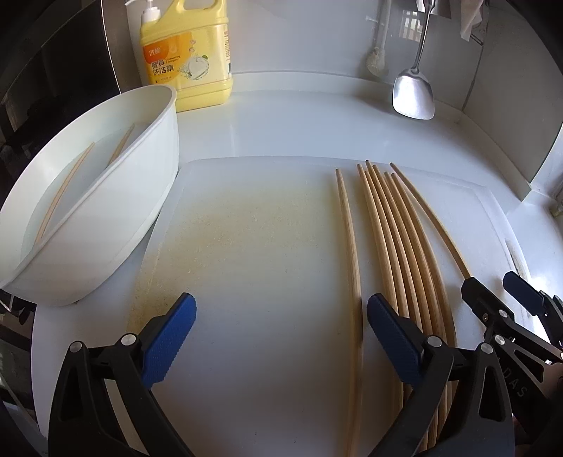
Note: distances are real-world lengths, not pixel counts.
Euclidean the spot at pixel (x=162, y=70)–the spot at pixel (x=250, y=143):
0.212 meters
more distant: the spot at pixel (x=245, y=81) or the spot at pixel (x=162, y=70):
the spot at pixel (x=245, y=81)
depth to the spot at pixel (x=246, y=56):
0.289 meters
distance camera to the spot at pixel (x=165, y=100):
0.176 meters
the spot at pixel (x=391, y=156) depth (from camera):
0.217 meters
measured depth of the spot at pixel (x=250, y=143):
0.221 meters
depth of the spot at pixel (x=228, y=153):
0.209 meters
